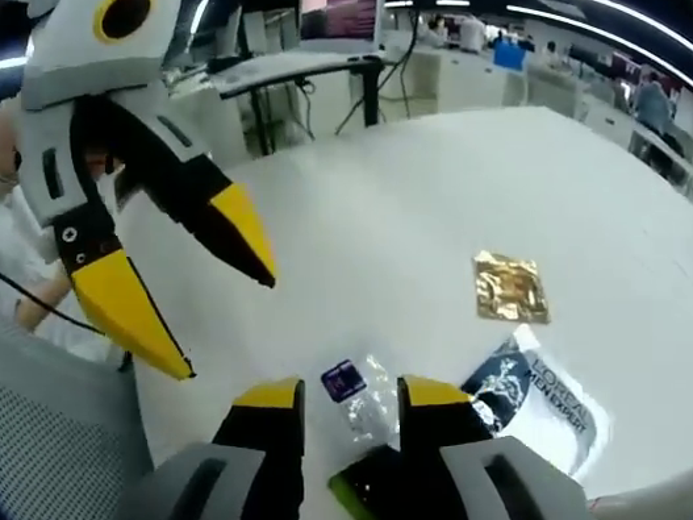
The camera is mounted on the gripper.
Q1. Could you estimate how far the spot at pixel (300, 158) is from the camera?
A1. 374 mm

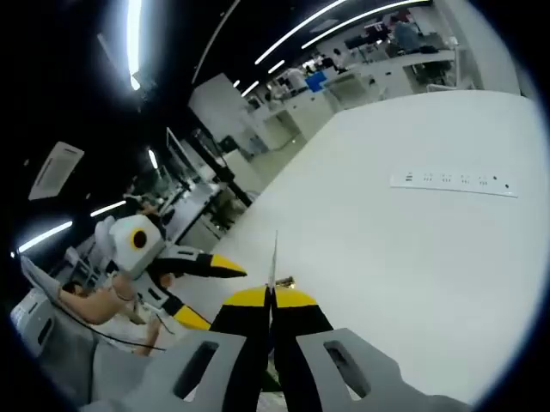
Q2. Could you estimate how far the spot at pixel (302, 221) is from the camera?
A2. 391 mm

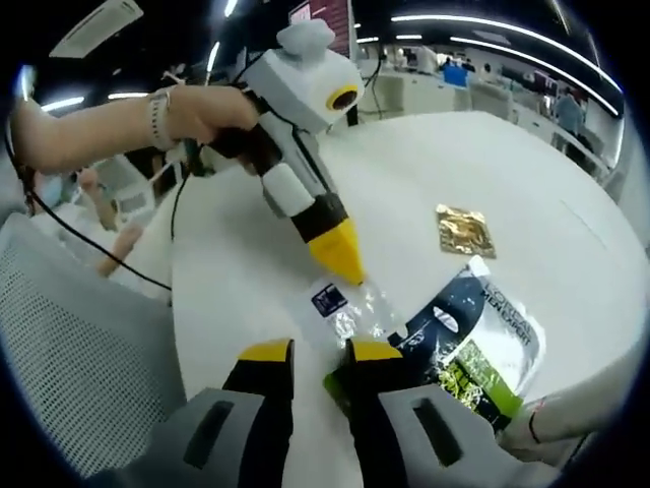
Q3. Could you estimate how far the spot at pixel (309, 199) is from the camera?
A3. 126 mm

